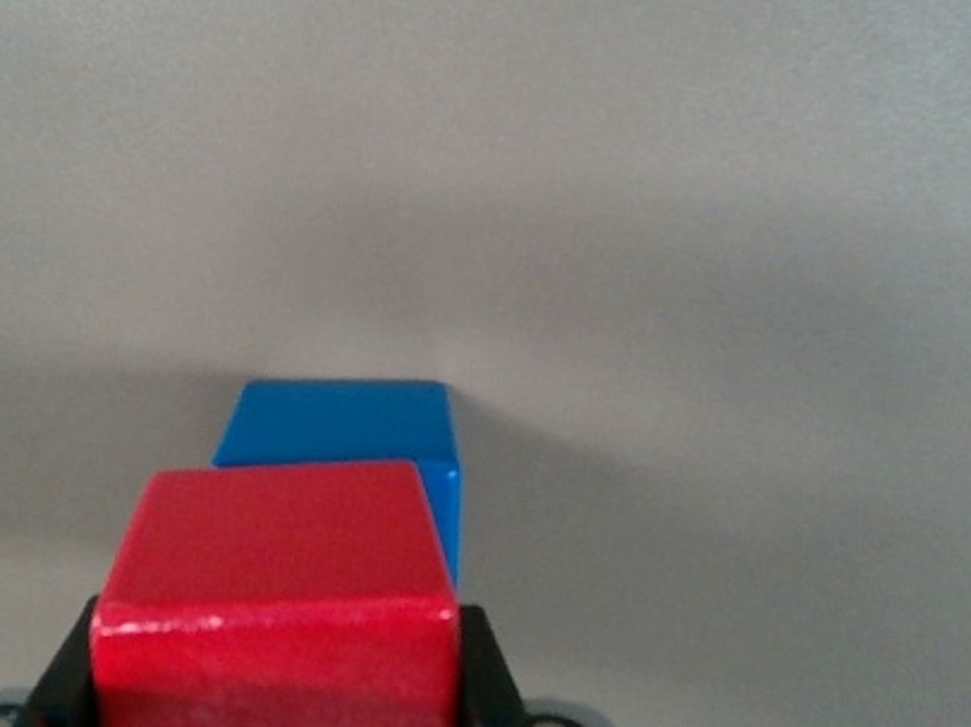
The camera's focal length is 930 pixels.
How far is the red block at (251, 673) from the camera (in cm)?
12.7
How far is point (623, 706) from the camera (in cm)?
24.7
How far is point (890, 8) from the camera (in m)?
0.198
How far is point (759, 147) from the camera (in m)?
0.206
